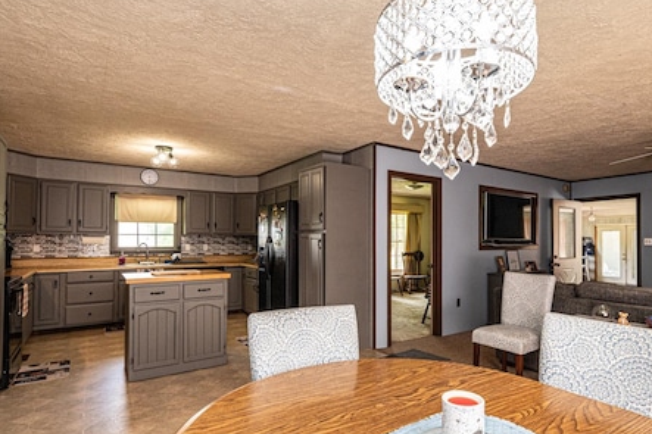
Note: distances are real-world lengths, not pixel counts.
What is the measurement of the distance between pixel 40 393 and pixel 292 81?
306 centimetres

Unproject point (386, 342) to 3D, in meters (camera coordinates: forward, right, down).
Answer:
(4.38, 0.69, 1.43)

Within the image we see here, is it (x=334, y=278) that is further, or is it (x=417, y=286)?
(x=417, y=286)

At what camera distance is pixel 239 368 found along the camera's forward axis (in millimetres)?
3643

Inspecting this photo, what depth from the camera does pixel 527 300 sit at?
3260mm

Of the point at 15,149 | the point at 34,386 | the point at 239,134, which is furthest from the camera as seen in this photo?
the point at 15,149

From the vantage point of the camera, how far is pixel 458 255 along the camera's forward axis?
510cm

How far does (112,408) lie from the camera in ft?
9.35

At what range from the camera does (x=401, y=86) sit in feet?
5.00

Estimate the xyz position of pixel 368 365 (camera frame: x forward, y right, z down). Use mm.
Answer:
(1503, 170, 581)

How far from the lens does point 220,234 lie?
6.87 m

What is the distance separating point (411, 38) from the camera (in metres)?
1.19

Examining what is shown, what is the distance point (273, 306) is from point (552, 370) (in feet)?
13.0

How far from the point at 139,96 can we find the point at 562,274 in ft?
20.1

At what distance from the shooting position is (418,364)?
1.52 metres

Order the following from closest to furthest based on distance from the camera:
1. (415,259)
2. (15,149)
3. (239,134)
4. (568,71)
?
(568,71)
(239,134)
(15,149)
(415,259)

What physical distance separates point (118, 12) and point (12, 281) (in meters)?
3.19

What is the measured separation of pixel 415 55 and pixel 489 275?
15.7ft

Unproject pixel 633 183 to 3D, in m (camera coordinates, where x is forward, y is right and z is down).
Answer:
(5.83, 4.76, -0.52)

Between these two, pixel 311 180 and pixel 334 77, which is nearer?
pixel 334 77

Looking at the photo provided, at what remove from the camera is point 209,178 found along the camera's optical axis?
670cm

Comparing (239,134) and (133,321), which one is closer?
(133,321)

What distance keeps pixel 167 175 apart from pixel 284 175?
1.97m
